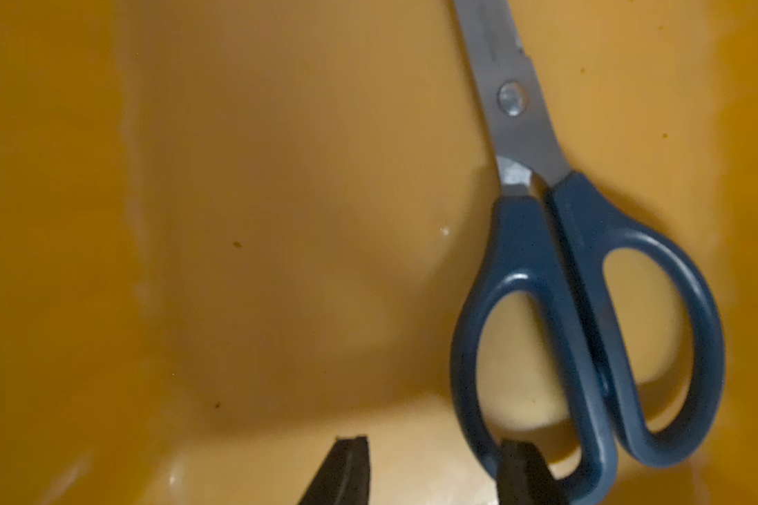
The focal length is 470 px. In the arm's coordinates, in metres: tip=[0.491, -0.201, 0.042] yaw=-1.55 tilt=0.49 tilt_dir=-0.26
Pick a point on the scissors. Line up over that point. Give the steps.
Scissors: at (557, 233)
Going straight down, the gripper lands at: (420, 415)
Error right in the picture: about 0.034 m
Error up in the picture: about 0.042 m
Picture right, in the arm's axes = (cos(yaw), sin(yaw)) = (cos(-1.55), sin(-1.55)) = (0.021, -1.000)
Picture up, in the arm's axes = (-sin(yaw), cos(yaw)) = (1.000, 0.021)
Move = error right * picture right + error up * picture up = 0.034 * (0.021, -1.000) + 0.042 * (1.000, 0.021) = (0.043, -0.033) m
New position = tip + move = (0.491, -0.201) + (0.043, -0.033) = (0.534, -0.234) m
Length of the move = sqrt(0.043^2 + (-0.033)^2) = 0.054 m
Lined up before moving (within 0.02 m)? 0.054 >= 0.02, so no
